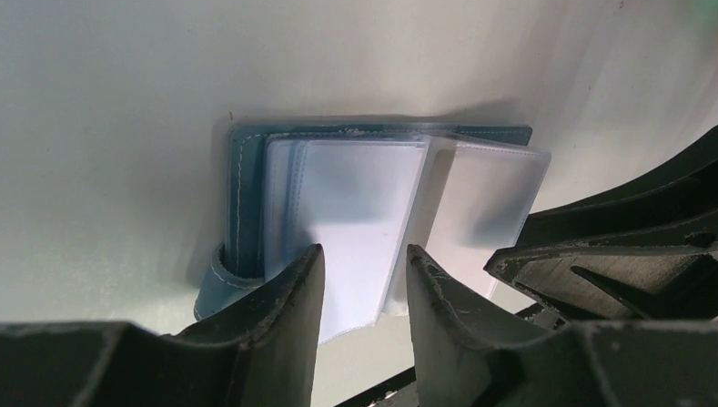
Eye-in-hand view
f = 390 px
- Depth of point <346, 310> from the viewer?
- Measured from the camera, point <346, 310> is 17.6 centimetres away.
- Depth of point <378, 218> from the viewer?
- Measured from the camera, point <378, 218> is 16.0 centimetres away.
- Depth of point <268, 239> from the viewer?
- Measured from the camera, point <268, 239> is 13.4 centimetres away.
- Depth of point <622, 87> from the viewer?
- Measured from the camera, point <622, 87> is 26.8 centimetres away.
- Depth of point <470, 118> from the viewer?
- Measured from the camera, point <470, 118> is 18.2 centimetres away.
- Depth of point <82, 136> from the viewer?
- Measured from the camera, point <82, 136> is 9.6 centimetres away.
